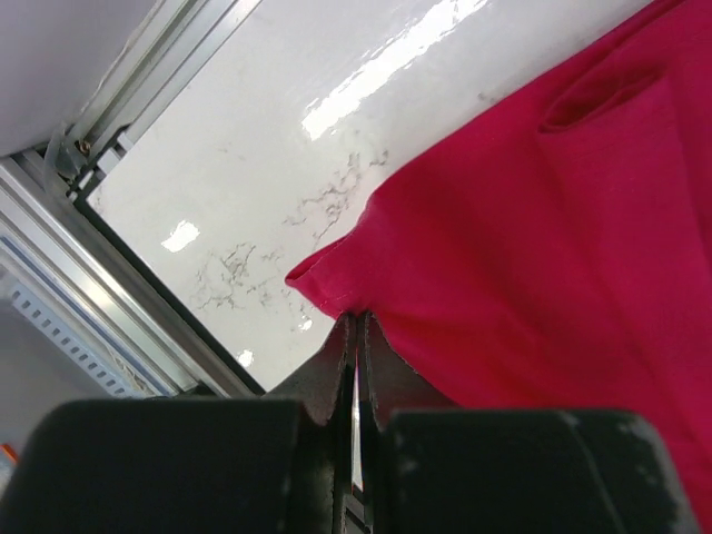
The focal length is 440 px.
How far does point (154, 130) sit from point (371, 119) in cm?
12.9

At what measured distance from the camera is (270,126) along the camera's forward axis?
226mm

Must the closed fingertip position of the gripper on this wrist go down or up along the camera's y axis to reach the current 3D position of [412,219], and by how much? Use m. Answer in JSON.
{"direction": "up", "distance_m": 0.043}

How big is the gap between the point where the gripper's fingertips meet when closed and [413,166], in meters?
0.095

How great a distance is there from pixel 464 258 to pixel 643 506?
0.198 m

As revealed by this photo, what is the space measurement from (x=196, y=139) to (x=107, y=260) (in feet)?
0.480

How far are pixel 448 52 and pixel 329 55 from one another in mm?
54

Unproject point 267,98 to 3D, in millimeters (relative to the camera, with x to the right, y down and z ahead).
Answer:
(-48, -86, 219)

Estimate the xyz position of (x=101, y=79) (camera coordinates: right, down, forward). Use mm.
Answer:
(-175, -127, 289)

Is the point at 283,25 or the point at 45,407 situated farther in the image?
the point at 45,407

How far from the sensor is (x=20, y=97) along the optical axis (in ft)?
0.811

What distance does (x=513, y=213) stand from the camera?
8.13 inches

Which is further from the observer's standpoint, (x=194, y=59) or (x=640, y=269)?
(x=194, y=59)

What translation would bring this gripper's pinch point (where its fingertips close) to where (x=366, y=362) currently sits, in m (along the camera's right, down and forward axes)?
(0.003, 0.003, -0.049)

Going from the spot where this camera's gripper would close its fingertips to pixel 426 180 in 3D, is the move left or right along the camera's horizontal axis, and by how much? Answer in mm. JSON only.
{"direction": "right", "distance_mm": 33}

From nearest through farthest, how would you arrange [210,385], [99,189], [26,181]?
[99,189] → [26,181] → [210,385]

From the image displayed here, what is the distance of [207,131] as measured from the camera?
0.239 meters

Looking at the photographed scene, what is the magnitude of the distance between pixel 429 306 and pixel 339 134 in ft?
0.329

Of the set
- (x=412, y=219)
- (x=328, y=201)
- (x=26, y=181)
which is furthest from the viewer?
(x=26, y=181)

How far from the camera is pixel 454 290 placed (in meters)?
0.229

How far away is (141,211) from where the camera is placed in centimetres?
28.4

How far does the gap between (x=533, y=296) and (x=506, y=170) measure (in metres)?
0.067

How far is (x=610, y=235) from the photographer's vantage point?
19.1 cm

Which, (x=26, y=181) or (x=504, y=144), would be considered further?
(x=26, y=181)

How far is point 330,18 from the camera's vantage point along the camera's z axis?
191 mm

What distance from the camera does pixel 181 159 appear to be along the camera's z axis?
253 mm

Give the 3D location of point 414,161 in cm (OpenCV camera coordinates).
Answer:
(2.5, -5.1, 20.9)
